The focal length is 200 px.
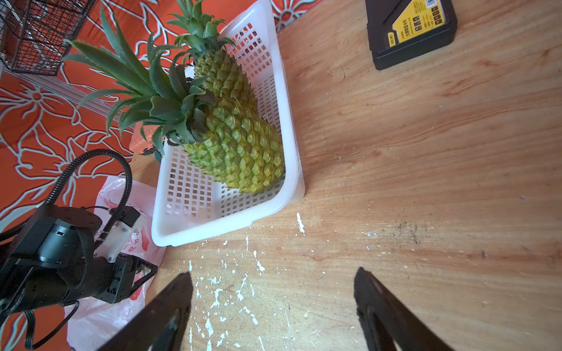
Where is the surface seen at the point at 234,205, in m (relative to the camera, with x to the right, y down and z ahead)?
(-0.075, 0.059, 0.366)

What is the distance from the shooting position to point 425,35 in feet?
0.789

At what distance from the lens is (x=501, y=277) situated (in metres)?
0.166

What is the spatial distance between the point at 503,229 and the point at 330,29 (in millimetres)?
365

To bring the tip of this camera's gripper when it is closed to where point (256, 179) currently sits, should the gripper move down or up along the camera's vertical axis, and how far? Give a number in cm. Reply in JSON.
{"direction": "up", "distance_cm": 4.1}

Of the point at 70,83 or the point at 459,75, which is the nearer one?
the point at 459,75

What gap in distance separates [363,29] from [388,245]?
1.030ft

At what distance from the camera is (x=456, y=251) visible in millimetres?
186

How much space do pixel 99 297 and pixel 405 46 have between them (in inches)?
21.78

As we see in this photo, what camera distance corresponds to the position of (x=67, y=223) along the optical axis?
0.861 feet

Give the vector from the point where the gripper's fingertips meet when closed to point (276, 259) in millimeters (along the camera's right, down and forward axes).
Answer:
(2, 70, 195)

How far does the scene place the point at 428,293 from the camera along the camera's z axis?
7.43 inches

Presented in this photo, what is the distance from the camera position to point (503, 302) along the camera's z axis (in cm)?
16.2

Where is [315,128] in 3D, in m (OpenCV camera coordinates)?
(0.065, -0.064, 0.320)

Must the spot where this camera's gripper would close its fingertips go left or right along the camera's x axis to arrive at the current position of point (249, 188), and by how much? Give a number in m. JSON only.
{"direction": "left", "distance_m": 0.037}

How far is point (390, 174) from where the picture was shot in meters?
0.237

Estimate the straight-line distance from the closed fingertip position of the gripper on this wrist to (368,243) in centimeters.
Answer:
17.5

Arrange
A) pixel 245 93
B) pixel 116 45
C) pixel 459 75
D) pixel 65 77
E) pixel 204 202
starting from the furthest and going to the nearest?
pixel 65 77 → pixel 204 202 → pixel 245 93 → pixel 459 75 → pixel 116 45

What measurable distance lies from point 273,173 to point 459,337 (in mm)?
240

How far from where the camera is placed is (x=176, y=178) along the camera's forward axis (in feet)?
1.178

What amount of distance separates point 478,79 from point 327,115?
0.562ft

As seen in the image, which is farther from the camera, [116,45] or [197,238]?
[197,238]

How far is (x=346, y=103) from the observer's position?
301 millimetres

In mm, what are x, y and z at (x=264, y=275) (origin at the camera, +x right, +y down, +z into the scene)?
(-16, 145, 293)

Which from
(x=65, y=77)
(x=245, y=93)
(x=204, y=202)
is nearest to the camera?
(x=245, y=93)

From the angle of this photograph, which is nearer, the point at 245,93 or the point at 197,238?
the point at 197,238

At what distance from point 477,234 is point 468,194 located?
0.115ft
